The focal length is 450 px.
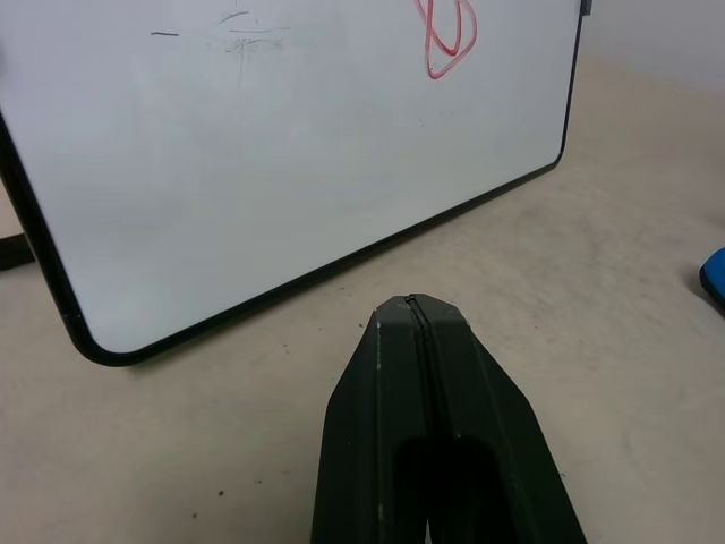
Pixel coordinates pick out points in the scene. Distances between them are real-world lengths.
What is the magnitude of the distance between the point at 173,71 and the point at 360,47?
0.214 feet

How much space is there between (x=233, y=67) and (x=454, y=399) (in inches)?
4.40

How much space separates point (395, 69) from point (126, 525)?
16.5cm

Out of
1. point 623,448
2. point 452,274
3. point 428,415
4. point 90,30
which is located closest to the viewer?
point 428,415

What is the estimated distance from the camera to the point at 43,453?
0.124 meters

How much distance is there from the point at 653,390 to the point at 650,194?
0.516 ft

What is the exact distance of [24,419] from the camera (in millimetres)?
131

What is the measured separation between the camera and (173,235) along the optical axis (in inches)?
5.12

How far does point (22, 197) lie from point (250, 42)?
0.237 feet

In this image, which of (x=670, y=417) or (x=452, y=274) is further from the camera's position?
(x=452, y=274)

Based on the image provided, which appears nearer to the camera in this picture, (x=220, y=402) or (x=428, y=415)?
(x=428, y=415)

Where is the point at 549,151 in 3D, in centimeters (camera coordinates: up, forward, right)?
(7.3, 26.5, 11.2)

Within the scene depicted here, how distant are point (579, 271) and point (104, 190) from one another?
0.622 ft

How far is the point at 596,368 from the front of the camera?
0.160 m

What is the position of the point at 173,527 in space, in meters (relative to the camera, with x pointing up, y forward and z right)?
(-0.063, 0.110, -0.047)

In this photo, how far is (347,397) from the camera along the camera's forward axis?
68mm

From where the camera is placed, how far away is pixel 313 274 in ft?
0.569

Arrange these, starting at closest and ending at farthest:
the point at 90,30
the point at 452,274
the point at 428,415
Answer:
the point at 428,415 → the point at 90,30 → the point at 452,274

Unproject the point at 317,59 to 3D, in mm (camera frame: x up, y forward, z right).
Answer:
(69, 143, -14)

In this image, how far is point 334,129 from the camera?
0.512 feet

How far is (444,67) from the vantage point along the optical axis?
0.595 ft

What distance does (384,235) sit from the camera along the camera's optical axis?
19.3 centimetres

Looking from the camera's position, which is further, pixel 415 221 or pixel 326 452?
pixel 415 221
